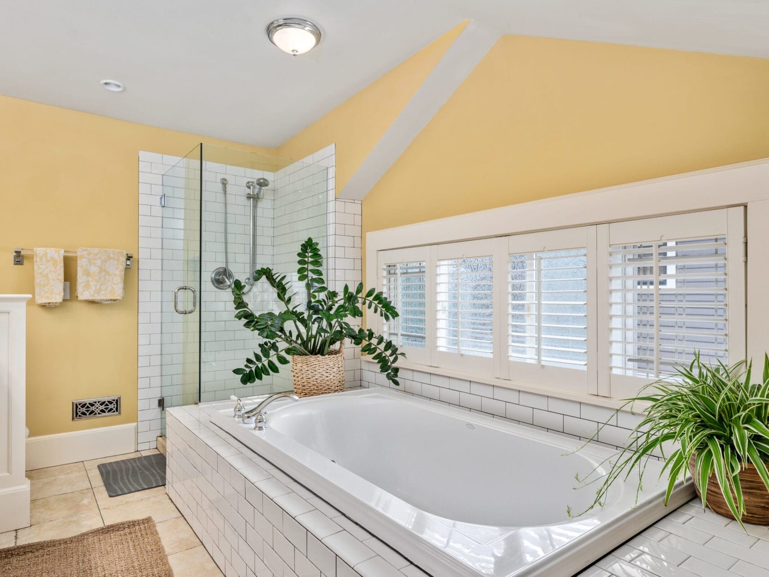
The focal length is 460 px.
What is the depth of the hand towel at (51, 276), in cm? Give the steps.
Endpoints: (49, 247), (48, 306)
Physical size: about 38.2 cm
Apparent size = sqrt((49 - 48)^2 + (306 - 247)^2) = 59 px
Depth = focal length * physical size / apparent size = 460 * 38.2 / 59 = 297.8 cm
